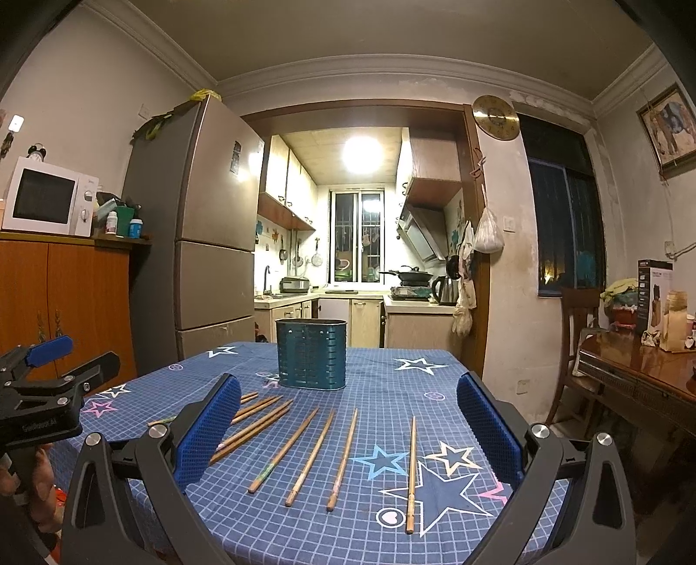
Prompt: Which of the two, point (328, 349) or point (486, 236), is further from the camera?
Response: Point (486, 236)

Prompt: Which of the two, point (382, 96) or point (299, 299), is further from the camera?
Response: Point (299, 299)

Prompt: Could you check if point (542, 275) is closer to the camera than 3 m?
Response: Yes

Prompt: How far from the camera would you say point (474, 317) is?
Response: 1.45 m

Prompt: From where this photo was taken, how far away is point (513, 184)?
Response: 1.31 m

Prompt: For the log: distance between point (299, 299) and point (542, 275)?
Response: 2.03 m

